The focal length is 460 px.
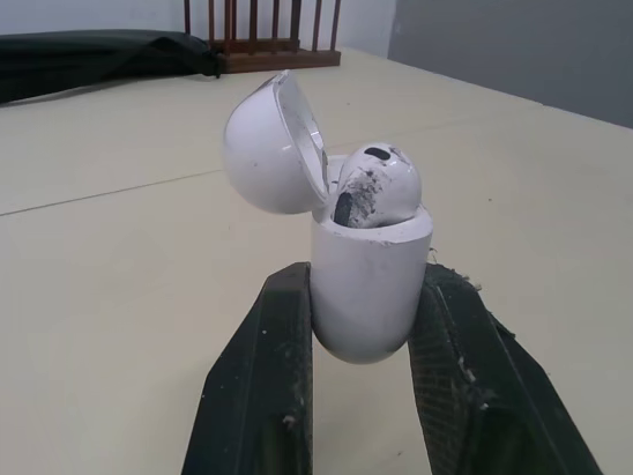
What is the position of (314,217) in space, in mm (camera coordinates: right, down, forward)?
(0, -3, 76)

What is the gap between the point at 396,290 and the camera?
0.075 meters

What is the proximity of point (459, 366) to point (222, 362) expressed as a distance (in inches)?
1.34

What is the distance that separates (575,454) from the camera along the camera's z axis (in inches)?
2.18

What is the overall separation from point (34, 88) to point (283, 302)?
1.532 feet

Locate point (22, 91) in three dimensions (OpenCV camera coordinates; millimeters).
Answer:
(-273, -135, 421)

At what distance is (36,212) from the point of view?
26.0 cm

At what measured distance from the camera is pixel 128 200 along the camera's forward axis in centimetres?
28.1

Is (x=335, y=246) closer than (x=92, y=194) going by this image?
Yes

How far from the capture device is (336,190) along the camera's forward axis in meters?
0.074

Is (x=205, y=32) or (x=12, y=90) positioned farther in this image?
(x=205, y=32)

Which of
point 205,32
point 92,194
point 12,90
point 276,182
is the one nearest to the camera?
point 276,182

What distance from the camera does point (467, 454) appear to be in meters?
0.062

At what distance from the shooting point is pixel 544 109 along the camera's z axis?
25.00 inches

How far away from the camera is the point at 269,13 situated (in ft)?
2.357

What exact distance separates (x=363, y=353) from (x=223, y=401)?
0.029m

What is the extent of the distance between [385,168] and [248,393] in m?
0.040

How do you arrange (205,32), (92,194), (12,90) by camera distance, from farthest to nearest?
(205,32), (12,90), (92,194)

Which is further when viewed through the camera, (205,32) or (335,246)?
(205,32)

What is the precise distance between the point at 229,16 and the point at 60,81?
0.287 metres

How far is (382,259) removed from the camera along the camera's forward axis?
0.071 m

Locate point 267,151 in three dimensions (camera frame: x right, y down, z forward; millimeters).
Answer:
(-7, -13, 69)
